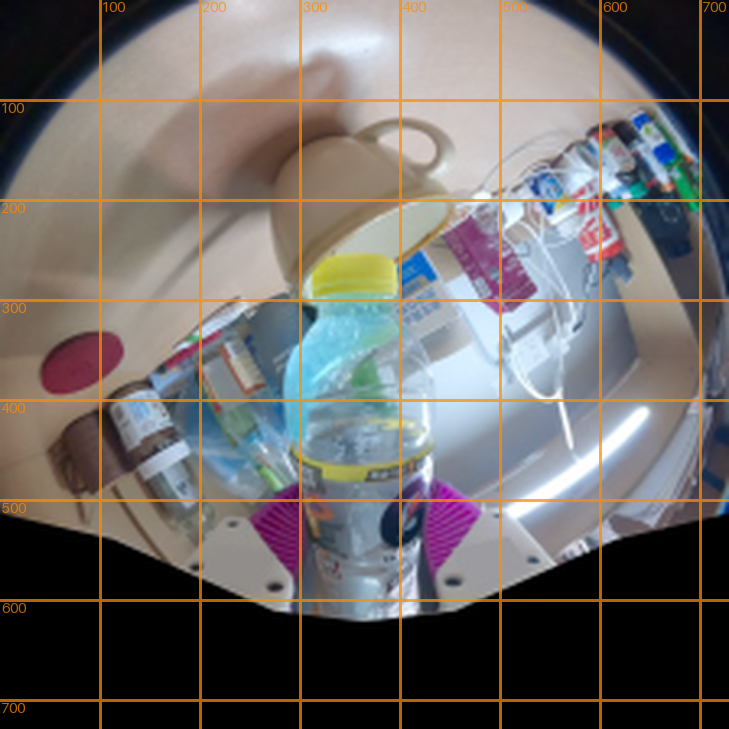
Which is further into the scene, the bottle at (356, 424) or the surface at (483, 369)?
The surface at (483, 369)
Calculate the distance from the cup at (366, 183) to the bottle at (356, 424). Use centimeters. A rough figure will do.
9 cm
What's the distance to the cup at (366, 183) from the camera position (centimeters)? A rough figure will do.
10 cm
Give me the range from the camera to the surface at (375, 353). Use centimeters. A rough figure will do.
9 cm
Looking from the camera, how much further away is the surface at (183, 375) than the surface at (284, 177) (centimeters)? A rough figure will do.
21 cm
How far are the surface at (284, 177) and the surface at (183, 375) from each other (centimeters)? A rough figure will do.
31 cm
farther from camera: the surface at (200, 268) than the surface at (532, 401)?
No
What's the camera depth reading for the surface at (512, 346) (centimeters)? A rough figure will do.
59 cm
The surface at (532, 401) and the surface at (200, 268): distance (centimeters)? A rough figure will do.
70 cm
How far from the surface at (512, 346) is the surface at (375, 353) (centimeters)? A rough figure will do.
60 cm
